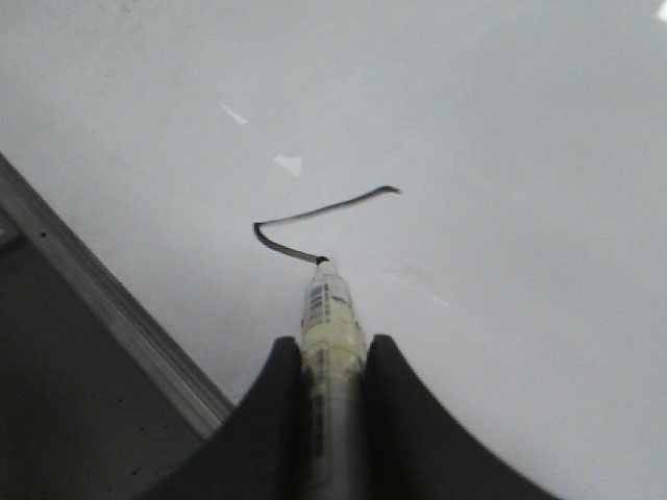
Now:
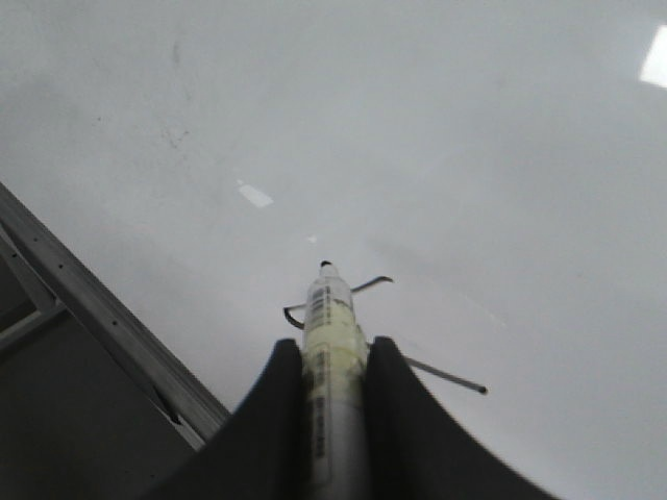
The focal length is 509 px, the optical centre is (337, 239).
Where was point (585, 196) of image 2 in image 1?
out of view
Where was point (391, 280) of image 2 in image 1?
[396, 191]
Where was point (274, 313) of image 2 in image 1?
[243, 231]
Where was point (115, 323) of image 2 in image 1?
[44, 235]
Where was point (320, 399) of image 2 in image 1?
moved
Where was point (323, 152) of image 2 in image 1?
[318, 21]
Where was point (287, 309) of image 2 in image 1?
[257, 225]
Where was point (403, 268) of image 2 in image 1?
[415, 178]
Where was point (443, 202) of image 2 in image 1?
[476, 91]
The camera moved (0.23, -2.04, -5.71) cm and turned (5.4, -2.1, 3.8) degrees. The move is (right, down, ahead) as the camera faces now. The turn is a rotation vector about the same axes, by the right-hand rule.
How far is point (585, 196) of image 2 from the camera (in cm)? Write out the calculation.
Match in image 1: out of view, so can't triangulate
Estimated depth ~ 21.0 cm
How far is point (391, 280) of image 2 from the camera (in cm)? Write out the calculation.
Match in image 1: (396, 191)
Lens distortion: small
Without the rotation = (396, 191) rotated by (-5.4, 2.1, -3.8) degrees = (413, 235)
Parallax in y = 235 - 280 = -45 px
Pixels from centre = 235 - 239 = -4 px
Depth = (focal length * move down - pixels from centre * move ahead) / parallax = (509 * (-2.04) - (-4) * (-5.71)) / (-45) = (-1038.36 - 22.84) / (-45) = -1061.2 / (-45) = 23.6 cm
